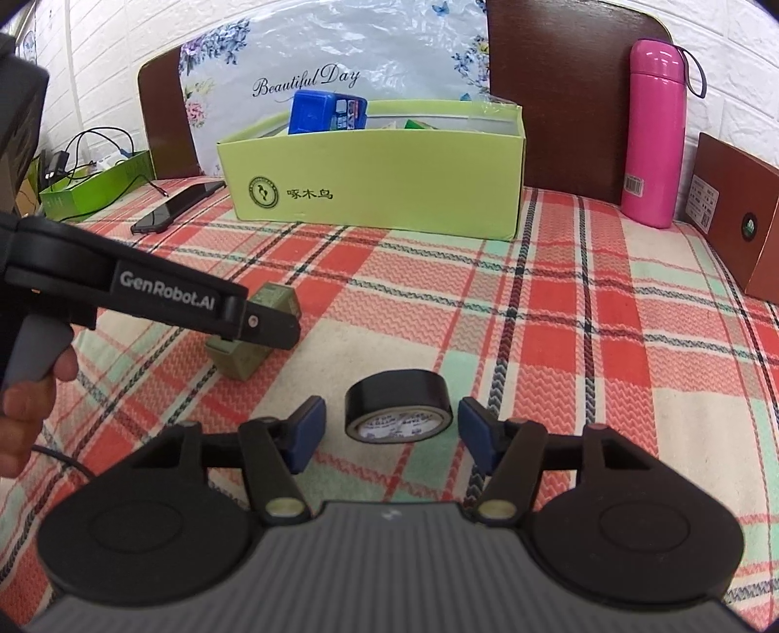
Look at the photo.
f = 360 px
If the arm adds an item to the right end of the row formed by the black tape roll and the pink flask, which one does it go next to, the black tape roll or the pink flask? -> the pink flask
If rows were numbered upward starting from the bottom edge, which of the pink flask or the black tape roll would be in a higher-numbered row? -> the pink flask
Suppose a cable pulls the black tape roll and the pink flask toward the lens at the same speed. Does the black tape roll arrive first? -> yes
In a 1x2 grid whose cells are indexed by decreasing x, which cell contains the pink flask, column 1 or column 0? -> column 0
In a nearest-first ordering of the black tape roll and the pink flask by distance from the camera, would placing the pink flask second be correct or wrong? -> correct
